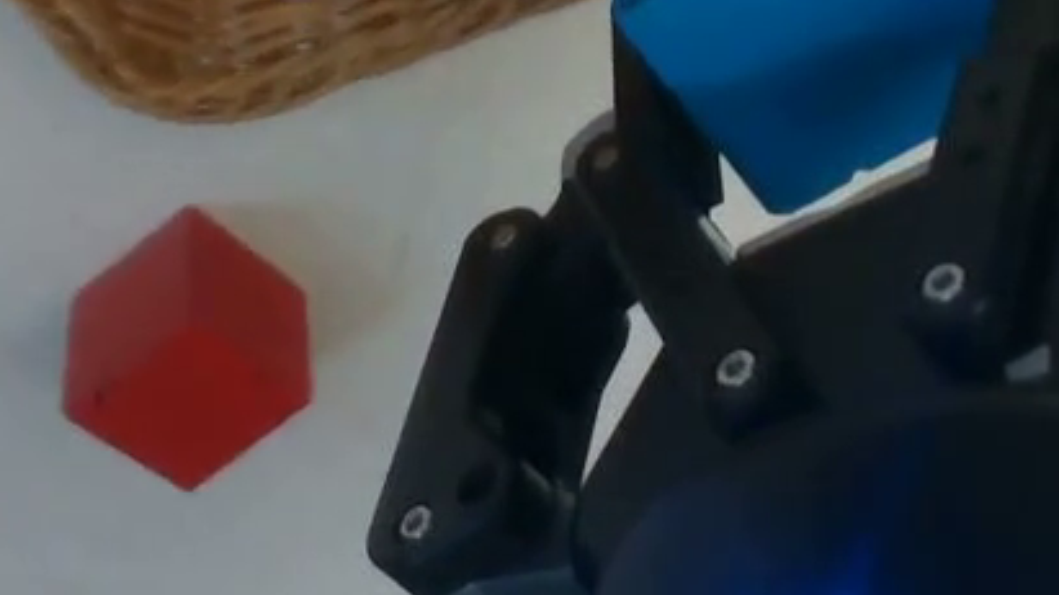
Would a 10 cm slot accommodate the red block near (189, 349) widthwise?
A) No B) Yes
B

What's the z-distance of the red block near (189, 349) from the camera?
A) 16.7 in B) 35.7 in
A

